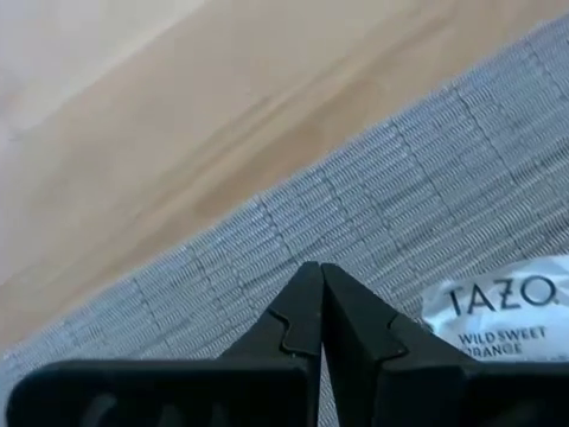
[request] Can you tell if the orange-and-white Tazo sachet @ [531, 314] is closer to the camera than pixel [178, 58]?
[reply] yes
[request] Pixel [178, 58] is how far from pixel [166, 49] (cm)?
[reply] 0.6 cm
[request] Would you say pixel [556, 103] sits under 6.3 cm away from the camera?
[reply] no
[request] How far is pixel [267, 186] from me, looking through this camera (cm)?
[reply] Around 14.0 cm.
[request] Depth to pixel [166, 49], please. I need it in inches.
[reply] Close to 5.9 in.
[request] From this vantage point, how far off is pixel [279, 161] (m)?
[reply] Roughly 0.140 m.
